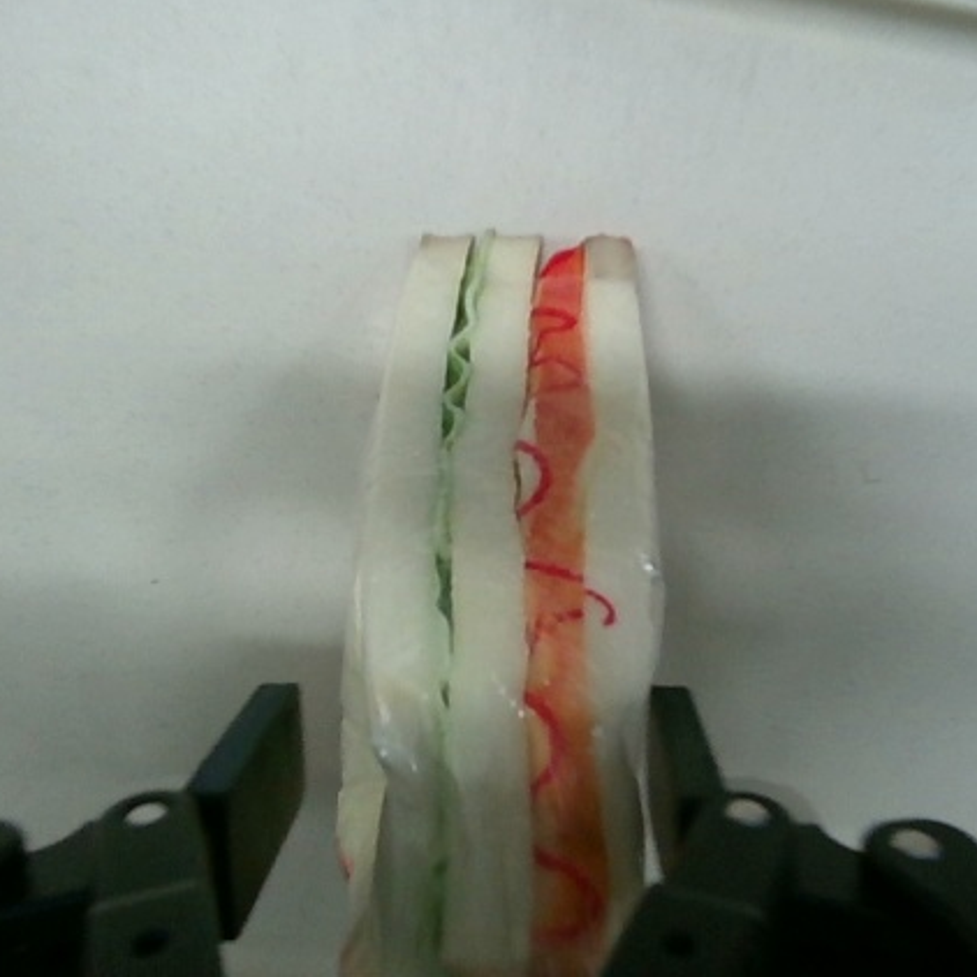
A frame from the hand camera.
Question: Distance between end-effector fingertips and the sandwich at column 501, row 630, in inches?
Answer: 1.3 in

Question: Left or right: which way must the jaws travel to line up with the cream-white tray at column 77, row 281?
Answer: Left

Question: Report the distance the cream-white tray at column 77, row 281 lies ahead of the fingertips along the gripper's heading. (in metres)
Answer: 0.042 m

